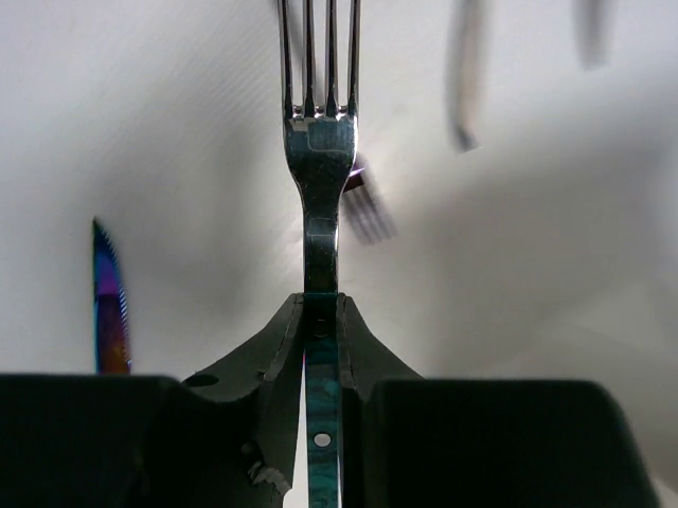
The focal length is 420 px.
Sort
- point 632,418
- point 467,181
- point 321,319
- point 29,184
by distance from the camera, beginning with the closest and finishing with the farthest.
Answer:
1. point 321,319
2. point 29,184
3. point 467,181
4. point 632,418

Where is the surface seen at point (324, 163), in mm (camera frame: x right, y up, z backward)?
(-4, 29, -122)

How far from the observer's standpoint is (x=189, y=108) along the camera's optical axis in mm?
247

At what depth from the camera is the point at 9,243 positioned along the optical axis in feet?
0.778

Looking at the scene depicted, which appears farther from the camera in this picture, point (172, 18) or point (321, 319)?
point (172, 18)

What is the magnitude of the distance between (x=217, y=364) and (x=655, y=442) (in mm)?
423

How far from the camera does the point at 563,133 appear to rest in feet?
0.981

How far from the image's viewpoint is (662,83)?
1.017 ft

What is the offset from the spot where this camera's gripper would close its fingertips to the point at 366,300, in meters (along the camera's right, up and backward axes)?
(0.025, -0.011, -0.136)

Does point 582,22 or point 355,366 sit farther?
point 582,22

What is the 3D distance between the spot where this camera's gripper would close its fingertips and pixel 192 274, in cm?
14.0

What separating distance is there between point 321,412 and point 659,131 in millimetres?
347

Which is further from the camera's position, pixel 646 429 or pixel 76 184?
pixel 646 429

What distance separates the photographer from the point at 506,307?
0.308 m

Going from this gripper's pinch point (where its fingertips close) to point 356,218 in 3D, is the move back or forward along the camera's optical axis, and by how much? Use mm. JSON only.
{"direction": "forward", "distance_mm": 127}

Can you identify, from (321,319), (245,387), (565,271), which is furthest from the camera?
(565,271)

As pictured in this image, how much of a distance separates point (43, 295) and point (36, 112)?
0.106 m

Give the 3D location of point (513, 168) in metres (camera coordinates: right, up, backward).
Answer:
(0.124, 0.065, -0.294)

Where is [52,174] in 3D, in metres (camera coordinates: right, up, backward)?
(-0.166, 0.050, -0.237)

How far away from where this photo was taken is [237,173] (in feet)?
0.845

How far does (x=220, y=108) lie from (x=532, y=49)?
21.6 centimetres

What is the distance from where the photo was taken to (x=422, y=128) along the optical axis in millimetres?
278

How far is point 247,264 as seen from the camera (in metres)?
0.266

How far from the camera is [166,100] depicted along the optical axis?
0.801ft

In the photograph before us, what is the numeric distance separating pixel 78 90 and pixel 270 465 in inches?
9.86

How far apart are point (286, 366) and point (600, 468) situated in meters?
0.068

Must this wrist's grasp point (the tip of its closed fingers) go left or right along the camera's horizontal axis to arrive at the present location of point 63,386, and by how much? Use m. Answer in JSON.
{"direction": "left", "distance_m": 0.017}
